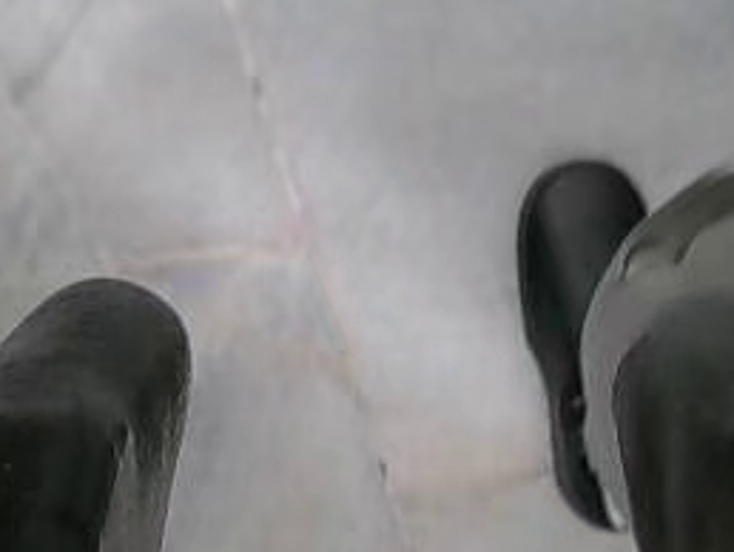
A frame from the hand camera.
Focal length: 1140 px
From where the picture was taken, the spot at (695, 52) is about 571 mm away.
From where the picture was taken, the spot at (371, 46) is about 569 mm away.
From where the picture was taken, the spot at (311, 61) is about 571 mm away.
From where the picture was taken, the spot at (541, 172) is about 579 mm away.
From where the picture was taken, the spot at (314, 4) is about 567 mm away.
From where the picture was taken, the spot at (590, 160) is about 578 mm away.
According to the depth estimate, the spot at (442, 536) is 608 mm from the camera.
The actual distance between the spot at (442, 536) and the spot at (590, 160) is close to 210 mm.
